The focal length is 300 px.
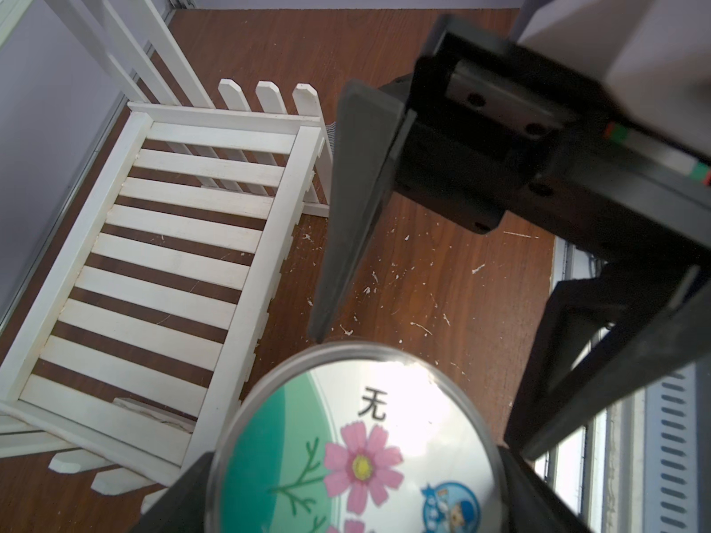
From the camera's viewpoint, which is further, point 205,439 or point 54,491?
point 54,491

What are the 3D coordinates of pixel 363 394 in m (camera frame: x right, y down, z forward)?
(0.002, 0.031, 0.074)

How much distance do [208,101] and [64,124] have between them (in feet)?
1.368

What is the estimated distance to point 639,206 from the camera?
86mm

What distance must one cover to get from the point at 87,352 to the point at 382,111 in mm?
291

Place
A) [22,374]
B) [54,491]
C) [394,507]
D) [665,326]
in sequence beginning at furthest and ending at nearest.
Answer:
[54,491] > [22,374] > [665,326] > [394,507]

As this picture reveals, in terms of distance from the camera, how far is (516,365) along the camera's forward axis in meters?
0.315

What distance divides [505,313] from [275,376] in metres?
0.320

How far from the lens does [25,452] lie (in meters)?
0.173

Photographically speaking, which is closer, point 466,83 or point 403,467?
point 403,467

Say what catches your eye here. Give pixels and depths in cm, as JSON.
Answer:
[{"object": "shelf", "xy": [173, 258], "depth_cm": 25.7}, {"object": "pink-flower lid", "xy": [357, 438], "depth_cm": 7.0}]

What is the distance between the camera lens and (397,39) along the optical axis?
513mm

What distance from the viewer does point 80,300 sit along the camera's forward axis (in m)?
0.260

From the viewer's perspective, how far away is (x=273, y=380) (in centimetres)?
7.5

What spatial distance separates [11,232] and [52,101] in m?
0.205

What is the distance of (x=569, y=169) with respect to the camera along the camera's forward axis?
8.8 cm

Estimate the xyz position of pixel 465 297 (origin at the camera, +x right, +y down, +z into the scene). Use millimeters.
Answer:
(124, 35, 346)

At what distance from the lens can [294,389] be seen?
0.242 feet
